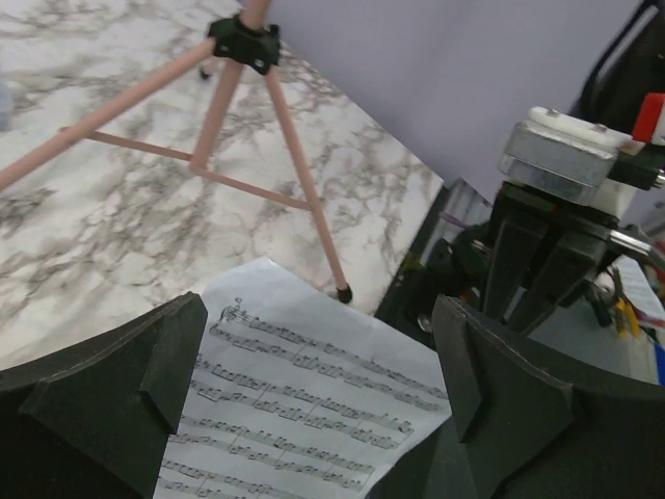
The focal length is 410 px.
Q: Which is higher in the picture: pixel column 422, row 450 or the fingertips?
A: the fingertips
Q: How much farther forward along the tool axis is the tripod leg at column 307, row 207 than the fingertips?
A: 0.247 m
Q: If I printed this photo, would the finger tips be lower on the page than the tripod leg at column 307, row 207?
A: yes
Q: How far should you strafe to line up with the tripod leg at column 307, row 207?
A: left by 0.025 m
